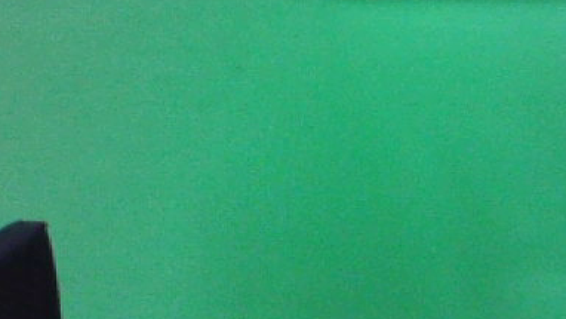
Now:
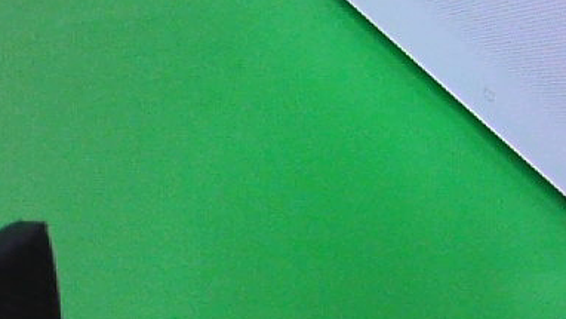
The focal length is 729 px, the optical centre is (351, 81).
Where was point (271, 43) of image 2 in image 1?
[271, 42]
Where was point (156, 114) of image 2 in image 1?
[155, 114]
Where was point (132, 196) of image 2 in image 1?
[132, 196]
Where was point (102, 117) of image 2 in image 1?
[102, 118]
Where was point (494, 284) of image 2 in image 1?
[495, 282]
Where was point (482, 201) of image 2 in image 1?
[483, 199]
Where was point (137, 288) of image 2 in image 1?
[136, 289]
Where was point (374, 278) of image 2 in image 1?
[374, 277]
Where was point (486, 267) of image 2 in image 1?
[488, 266]
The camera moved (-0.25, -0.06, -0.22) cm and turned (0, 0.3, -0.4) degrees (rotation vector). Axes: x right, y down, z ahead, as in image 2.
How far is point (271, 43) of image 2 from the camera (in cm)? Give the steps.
Match in image 1: (271, 42)
Lens distortion: small
Without the rotation = (271, 42) rotated by (0, -0.3, 0.4) degrees = (267, 41)
Shift in x = 267 - 271 = -4 px, too small to triangulate
Depth ≈ 47.5 cm
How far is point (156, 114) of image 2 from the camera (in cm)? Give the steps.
Match in image 1: (155, 114)
Lens distortion: small
Without the rotation = (155, 114) rotated by (0, -0.3, 0.4) degrees = (151, 113)
Shift in x = 151 - 156 = -5 px, too small to triangulate
Depth ≈ 43.5 cm
